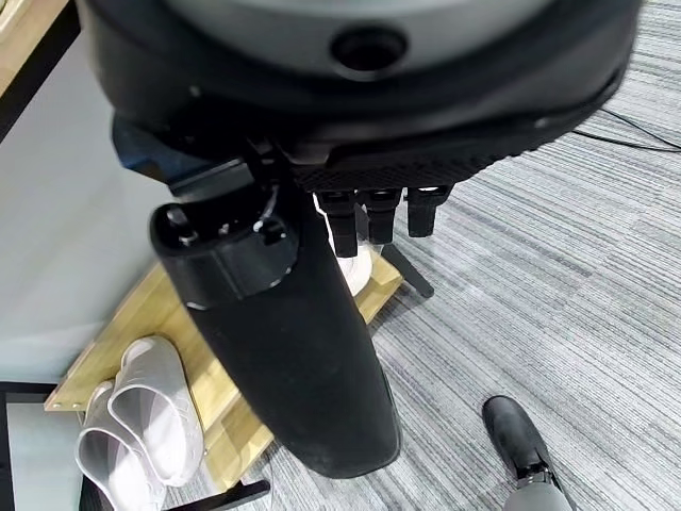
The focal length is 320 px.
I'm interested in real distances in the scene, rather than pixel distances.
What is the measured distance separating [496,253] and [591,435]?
33.6 cm

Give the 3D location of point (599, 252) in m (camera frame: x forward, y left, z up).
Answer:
(0.579, -0.467, 0.018)

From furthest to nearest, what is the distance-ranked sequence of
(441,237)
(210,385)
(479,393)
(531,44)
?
(441,237)
(479,393)
(210,385)
(531,44)

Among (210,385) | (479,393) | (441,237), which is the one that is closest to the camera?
(210,385)

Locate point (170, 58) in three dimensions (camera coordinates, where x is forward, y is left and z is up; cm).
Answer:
(4.3, 2.2, 2.7)

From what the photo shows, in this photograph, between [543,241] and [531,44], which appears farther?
[543,241]

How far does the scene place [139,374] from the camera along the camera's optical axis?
1.547 ft

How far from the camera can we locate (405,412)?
24.68 inches

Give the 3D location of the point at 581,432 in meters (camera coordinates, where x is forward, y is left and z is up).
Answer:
(0.514, -0.389, -0.273)

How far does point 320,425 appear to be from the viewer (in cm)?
7.4

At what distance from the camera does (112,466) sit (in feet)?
1.522

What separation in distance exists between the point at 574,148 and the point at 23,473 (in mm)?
1278

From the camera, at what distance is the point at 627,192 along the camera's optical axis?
0.589 meters

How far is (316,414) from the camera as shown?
0.072m

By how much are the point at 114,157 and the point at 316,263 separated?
0.498 meters

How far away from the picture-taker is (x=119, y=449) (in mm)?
467

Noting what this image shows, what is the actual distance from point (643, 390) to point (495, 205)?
0.396m

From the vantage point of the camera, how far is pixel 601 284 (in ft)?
1.852

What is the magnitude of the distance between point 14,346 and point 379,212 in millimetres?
631

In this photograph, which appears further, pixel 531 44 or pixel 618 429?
pixel 618 429

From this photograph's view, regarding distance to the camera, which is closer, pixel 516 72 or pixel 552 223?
pixel 516 72

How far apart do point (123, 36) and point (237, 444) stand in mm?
711

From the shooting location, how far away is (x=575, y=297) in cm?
57.4
